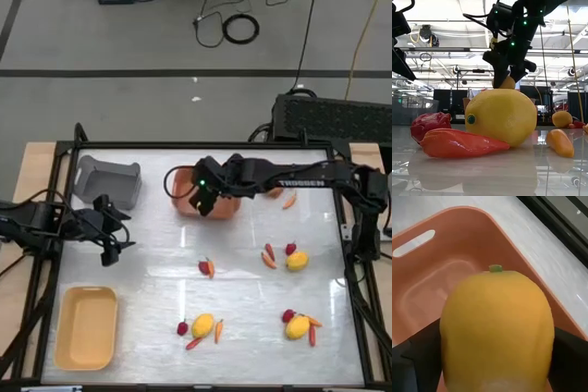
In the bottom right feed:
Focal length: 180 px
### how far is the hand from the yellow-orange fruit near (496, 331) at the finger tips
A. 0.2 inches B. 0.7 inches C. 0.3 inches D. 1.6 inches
D.

